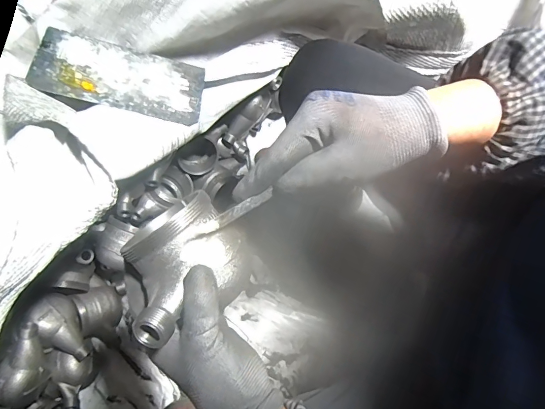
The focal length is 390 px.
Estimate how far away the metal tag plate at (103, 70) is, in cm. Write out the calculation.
Edge pixels: (34, 56), (201, 101)
Physical span ~ 26.3 cm
Apparent span = sqrt((201 - 34)**2 + (101 - 56)**2) = 173 px
Depth = focal length * physical span / apparent span = 390 * 26.3 / 173 = 59.3 cm
